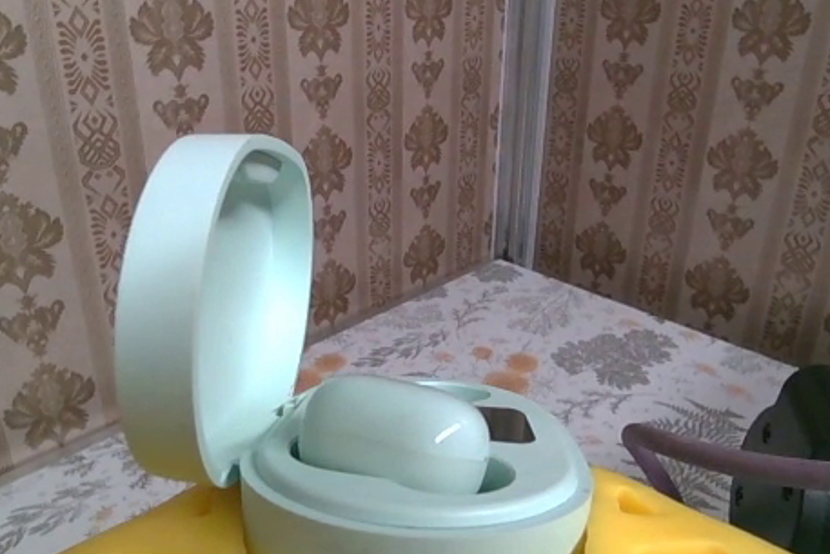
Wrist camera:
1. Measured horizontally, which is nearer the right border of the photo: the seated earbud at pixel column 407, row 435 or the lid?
the seated earbud
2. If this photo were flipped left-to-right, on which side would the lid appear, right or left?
right
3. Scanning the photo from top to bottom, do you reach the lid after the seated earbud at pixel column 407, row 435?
no
